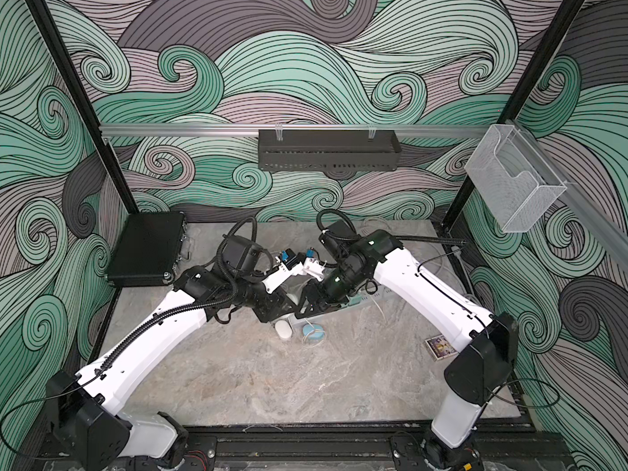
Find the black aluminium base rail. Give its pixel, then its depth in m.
(404, 449), 0.751 m
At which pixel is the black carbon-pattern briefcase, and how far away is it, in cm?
(148, 247), 109.0 cm
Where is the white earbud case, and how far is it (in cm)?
(283, 329), 93.4 cm
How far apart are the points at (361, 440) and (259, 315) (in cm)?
42.1
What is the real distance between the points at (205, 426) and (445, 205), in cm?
108.5
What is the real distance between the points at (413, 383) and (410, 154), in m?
0.69
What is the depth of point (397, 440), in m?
0.76
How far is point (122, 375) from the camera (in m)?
0.42
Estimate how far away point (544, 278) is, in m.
0.83
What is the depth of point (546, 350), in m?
0.83
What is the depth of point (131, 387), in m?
0.44
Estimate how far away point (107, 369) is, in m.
0.42
